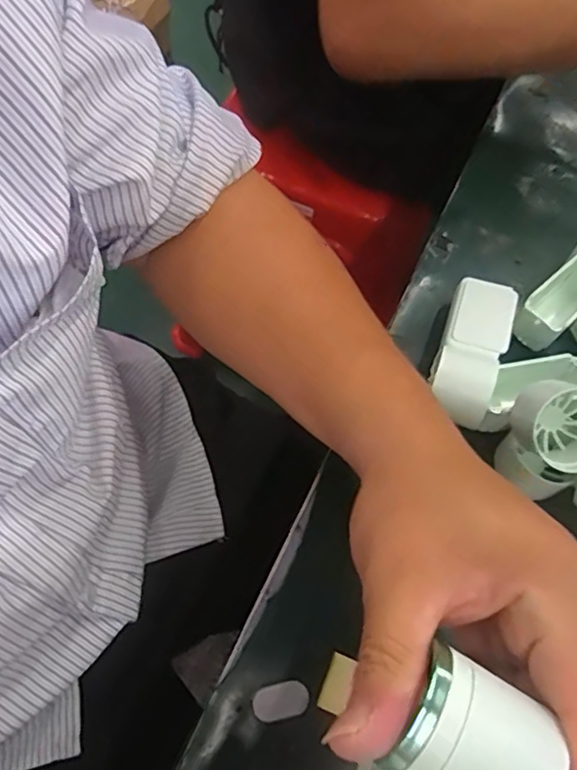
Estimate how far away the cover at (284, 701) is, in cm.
28.1
